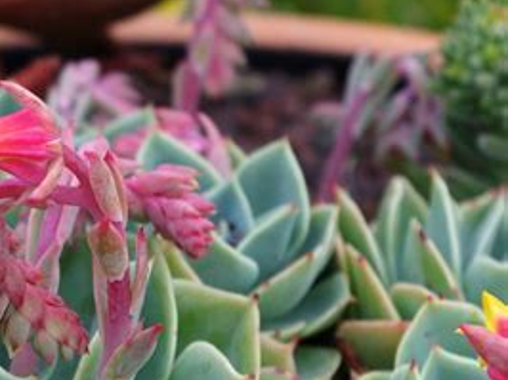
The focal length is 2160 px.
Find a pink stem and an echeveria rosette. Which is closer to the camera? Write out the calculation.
Pink stem: pixel (342, 147), depth ≈ 56.0 cm
Echeveria rosette: pixel (266, 247), depth ≈ 47.4 cm
Depths: 47.4 < 56.0
Closer to the camera: echeveria rosette
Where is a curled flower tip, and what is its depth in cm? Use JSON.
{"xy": [12, 140], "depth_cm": 35.8}
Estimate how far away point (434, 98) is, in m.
0.576
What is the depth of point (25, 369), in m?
0.403
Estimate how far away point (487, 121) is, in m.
0.552
